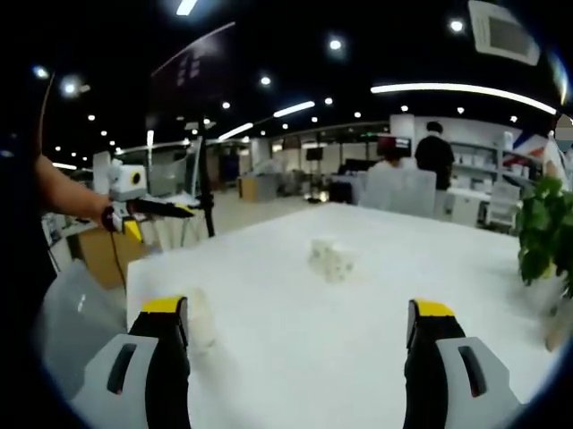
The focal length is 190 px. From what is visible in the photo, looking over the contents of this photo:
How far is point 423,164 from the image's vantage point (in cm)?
177.6

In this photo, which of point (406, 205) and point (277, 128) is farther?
point (277, 128)

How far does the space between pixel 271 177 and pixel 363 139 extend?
3.12m

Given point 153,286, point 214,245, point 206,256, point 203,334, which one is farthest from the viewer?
point 214,245

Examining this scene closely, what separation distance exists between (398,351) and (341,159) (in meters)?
5.80

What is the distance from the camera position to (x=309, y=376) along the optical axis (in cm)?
18.7

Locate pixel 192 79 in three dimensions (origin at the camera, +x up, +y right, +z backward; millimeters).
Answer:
(559, -417, -527)

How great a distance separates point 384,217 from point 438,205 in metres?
1.83

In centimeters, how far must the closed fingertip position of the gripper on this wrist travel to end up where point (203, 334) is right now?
18.3

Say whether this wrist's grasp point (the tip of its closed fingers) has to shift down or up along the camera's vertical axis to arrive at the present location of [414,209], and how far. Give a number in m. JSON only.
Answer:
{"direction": "up", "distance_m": 0.099}

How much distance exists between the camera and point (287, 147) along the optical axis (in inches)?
231.42

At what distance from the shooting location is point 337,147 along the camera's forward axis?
5628 millimetres

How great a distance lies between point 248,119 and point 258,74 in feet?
8.53

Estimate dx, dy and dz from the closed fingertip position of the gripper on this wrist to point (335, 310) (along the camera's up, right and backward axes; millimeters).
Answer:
(-120, 63, -193)

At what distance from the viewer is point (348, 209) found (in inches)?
42.88

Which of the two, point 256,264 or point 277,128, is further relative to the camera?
point 277,128

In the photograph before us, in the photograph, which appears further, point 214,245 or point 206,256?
point 214,245

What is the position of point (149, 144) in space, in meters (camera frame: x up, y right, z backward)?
(2.597, -5.196, -4.878)

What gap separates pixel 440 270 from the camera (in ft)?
1.29

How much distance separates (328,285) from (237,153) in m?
6.30

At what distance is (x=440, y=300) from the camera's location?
0.938 feet

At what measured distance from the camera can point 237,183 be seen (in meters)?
5.99

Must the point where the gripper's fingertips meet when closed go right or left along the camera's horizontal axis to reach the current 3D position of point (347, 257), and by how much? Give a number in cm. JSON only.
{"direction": "right", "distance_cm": 10.0}

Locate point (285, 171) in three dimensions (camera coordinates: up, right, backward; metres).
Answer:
(1.518, -0.335, -6.110)

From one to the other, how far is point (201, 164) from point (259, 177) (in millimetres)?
4827

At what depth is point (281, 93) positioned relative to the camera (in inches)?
147.44

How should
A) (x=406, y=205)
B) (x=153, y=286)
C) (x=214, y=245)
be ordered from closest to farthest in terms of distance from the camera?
(x=153, y=286) < (x=214, y=245) < (x=406, y=205)
